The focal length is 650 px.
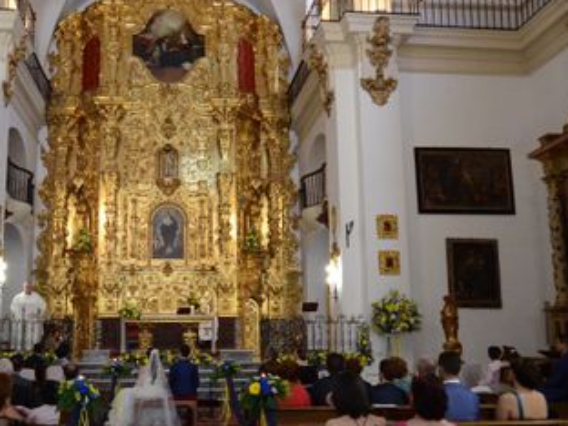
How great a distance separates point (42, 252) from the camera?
1766cm

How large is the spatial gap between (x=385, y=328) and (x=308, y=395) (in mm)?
5340

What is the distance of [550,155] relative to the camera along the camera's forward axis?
43.2 ft

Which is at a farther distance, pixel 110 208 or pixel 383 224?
pixel 110 208

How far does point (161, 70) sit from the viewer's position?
20.0 metres

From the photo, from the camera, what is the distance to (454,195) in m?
14.3

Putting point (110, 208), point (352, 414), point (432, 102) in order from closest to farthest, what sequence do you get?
point (352, 414), point (432, 102), point (110, 208)

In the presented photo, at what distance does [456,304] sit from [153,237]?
30.5 feet

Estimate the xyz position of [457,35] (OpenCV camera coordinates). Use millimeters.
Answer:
(3642, -3768, 14910)

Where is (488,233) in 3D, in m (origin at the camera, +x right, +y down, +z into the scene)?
(4.20, 0.47, 14.31)

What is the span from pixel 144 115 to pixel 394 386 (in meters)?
14.8

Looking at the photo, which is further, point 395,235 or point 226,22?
point 226,22

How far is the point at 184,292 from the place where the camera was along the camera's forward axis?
1833cm

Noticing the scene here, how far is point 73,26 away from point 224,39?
15.1 feet

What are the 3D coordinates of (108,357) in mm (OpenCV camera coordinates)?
(-4036, 3327, 14450)

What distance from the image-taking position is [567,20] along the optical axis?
44.1 feet

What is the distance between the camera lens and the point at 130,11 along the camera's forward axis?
1979 cm

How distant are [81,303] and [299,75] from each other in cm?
884

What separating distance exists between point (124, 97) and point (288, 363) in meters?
13.3

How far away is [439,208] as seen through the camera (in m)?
14.2

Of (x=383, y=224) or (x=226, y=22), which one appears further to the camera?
(x=226, y=22)

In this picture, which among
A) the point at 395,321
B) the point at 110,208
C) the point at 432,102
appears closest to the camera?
the point at 395,321

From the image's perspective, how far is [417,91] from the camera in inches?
581
